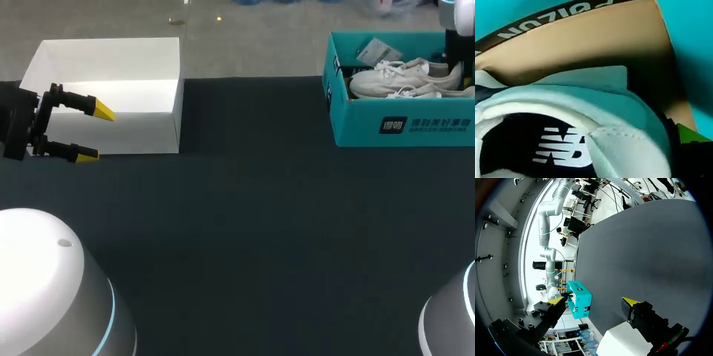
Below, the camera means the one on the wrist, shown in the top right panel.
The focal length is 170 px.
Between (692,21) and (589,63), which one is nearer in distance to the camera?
(692,21)

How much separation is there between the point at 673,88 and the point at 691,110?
0.103 feet

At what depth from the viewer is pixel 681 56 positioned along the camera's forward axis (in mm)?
139

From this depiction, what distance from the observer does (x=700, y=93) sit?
128 mm

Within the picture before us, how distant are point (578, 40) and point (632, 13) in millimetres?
58

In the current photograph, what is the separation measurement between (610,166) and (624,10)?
0.142m

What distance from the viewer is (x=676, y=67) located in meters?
0.157

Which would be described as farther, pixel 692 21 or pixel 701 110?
pixel 701 110

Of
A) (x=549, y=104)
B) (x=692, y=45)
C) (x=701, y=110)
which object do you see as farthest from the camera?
(x=701, y=110)

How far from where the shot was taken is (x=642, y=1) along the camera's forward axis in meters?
0.153

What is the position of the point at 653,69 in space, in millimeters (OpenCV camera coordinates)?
(56, -18, 159)

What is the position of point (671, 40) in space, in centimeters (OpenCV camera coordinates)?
(7.3, -4.7, 14.9)

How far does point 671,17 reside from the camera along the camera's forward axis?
0.433 ft

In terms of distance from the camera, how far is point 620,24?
0.157 metres

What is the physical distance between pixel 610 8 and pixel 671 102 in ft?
0.369

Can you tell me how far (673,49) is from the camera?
152mm

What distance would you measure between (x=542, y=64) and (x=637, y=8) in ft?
0.357

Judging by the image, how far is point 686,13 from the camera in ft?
0.347

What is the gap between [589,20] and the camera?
6.26 inches

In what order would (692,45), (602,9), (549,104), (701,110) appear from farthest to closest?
1. (602,9)
2. (701,110)
3. (692,45)
4. (549,104)

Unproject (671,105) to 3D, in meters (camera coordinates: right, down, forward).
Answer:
(0.076, 0.018, 0.160)

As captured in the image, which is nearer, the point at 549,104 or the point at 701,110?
the point at 549,104

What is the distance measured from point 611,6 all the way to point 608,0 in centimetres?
1.7
